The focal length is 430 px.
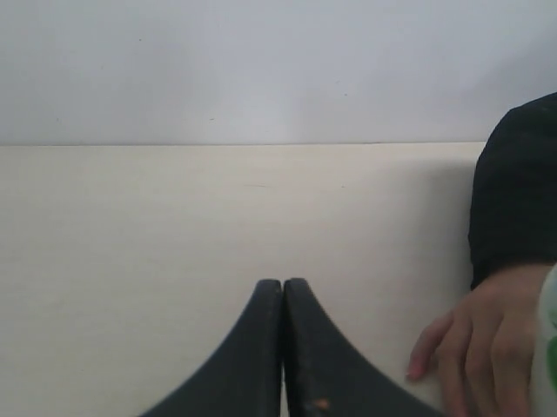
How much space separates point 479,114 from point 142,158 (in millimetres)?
518

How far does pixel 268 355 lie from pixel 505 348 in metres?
0.231

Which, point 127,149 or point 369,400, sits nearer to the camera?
point 369,400

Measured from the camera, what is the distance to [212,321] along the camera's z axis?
14.51 inches

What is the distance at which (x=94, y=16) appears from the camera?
0.600 m

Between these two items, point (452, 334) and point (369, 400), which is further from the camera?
point (452, 334)

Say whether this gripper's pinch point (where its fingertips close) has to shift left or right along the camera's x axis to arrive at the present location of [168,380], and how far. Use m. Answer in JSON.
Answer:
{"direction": "left", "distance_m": 0.082}

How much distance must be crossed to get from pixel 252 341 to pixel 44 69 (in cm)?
68.7

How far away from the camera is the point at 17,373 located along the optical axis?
0.325 meters

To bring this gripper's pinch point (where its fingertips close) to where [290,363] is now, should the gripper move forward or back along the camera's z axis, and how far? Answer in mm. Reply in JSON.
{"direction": "back", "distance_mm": 25}

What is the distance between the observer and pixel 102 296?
39.5 centimetres

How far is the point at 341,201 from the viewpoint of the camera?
534 mm

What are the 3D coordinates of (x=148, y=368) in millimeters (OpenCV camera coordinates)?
(-98, 134, 328)

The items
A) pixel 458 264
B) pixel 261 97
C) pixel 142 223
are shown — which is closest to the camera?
pixel 458 264

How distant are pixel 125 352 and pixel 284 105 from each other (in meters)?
0.434

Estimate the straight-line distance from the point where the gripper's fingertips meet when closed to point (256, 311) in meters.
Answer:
0.026

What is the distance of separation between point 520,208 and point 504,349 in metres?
0.141

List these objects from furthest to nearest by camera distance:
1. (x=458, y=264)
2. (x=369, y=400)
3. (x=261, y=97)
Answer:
(x=261, y=97) → (x=458, y=264) → (x=369, y=400)

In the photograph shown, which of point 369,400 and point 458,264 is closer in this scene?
point 369,400

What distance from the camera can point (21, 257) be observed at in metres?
0.446

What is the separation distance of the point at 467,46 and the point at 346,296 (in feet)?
1.389

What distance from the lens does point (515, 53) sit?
61.2cm

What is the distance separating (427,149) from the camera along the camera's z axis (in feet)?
2.177

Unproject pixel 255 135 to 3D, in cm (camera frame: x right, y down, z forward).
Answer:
(-3.5, -9.2, 69.2)

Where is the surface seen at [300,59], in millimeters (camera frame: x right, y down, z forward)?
(34, -194, 624)

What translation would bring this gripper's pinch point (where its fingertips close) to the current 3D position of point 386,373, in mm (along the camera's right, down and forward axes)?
(80, 101, 203)

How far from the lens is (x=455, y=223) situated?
490mm
